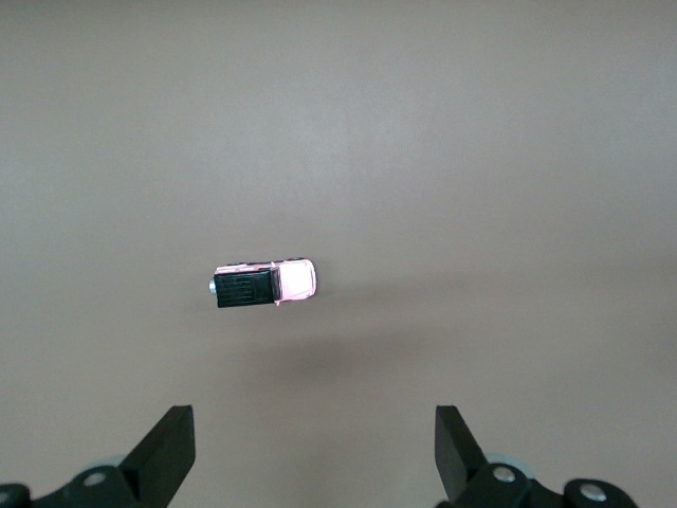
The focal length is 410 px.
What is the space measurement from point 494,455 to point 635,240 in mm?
368

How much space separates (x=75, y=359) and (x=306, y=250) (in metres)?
0.372

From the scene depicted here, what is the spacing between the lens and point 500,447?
61.5 centimetres

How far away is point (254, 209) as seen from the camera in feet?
1.875

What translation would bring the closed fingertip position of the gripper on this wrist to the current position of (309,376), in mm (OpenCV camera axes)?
(-37, 112, 442)

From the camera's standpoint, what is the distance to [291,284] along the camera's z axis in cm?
55.7

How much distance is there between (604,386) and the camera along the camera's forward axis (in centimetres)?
60.6

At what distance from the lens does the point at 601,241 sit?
1.903 ft

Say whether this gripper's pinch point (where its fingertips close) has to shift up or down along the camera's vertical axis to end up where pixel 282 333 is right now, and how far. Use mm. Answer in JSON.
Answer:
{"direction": "down", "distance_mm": 47}

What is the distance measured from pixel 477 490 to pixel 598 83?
0.621 m

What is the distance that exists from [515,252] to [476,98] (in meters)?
0.219

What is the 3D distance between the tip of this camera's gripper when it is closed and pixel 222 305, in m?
0.400

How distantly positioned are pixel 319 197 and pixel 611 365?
1.626 ft

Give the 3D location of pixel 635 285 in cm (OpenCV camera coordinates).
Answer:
(42.5, 3.9, 58.9)

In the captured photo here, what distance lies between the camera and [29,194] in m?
0.558

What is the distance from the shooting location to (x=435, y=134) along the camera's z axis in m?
0.556

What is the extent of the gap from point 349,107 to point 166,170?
26.3 cm

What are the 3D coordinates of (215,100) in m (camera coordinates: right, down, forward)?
(-0.169, -0.212, 0.546)

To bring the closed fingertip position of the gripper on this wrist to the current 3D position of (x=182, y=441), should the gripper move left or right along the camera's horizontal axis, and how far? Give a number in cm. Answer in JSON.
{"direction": "left", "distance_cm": 4.5}

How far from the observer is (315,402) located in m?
0.603

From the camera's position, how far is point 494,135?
55.7 cm

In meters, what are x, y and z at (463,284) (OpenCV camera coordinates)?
(0.174, 0.036, 0.586)
